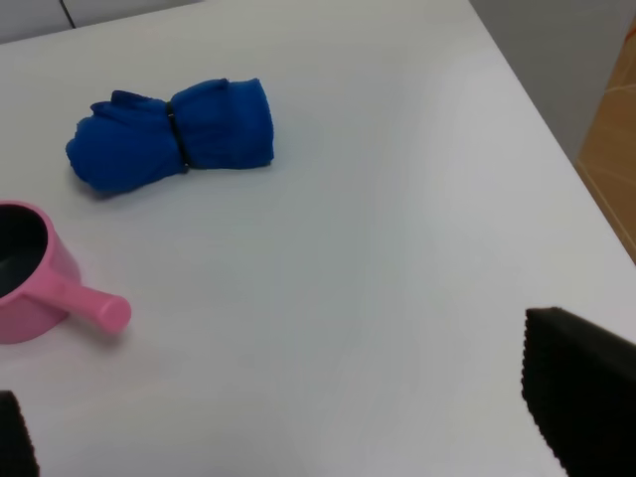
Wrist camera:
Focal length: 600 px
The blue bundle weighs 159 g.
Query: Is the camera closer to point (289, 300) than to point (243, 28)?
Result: yes
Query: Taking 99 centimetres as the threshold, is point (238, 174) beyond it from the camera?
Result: no
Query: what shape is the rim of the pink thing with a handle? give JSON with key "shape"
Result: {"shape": "round"}
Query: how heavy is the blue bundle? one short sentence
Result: The blue bundle weighs 159 g.
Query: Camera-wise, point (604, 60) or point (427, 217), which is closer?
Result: point (427, 217)
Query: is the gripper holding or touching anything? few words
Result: nothing, it's empty
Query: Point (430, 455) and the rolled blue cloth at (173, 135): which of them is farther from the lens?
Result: rolled blue cloth at (173, 135)
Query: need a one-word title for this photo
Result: Tabletop
